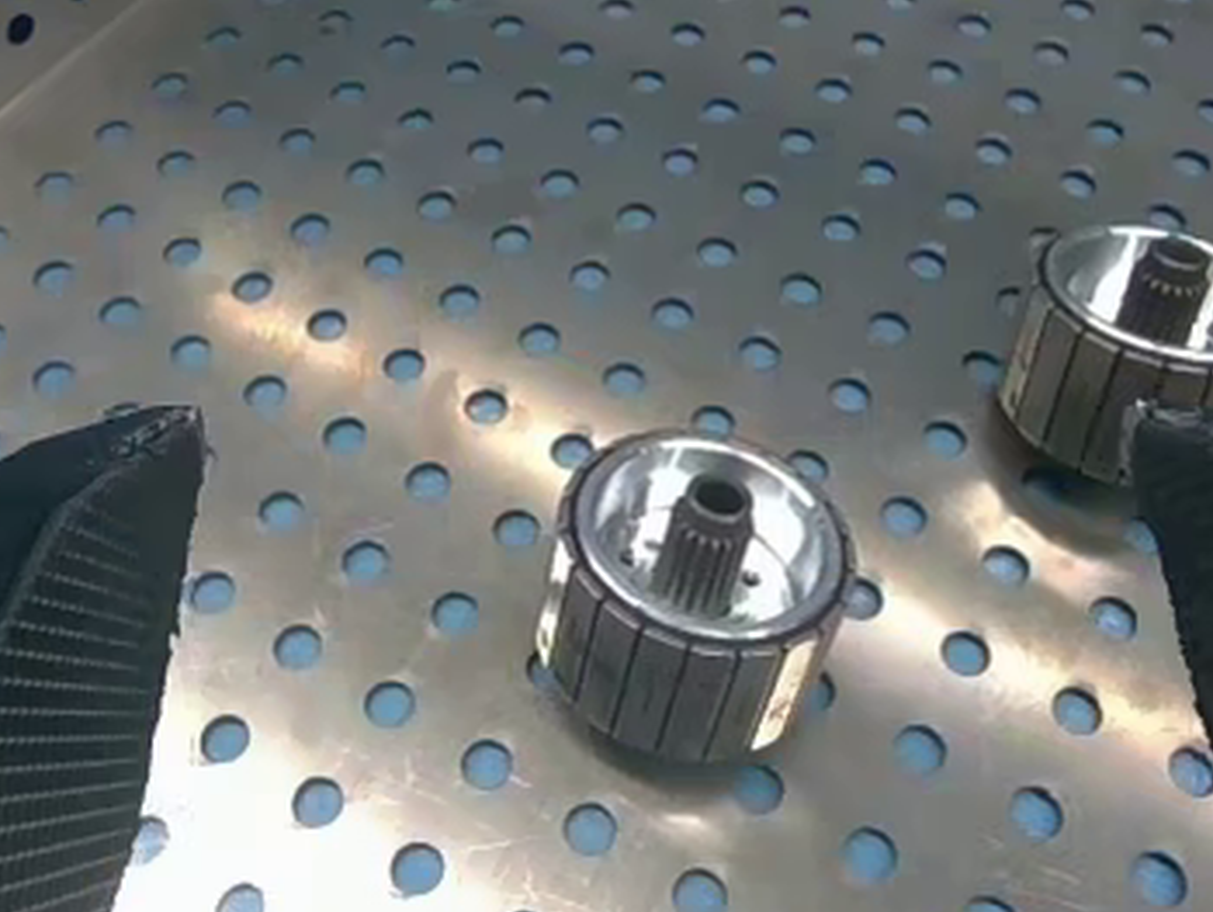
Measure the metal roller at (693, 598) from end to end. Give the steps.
True span ≈ 4.1 cm
Opposite edges: (666, 753), (722, 442)
Apparent span = √((722 − 666)² + (753 − 442)²) = 316 px
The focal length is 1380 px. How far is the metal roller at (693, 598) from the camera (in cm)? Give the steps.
Depth = focal length × true span / apparent span = 1380 × 4.1 / 316 = 17.9 cm
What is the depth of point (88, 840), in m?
0.078
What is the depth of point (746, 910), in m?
0.176
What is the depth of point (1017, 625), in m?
0.201
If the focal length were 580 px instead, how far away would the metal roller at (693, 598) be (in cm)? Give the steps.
Depth = focal length × true span / apparent span = 580 × 4.1 / 316 = 7.5 cm
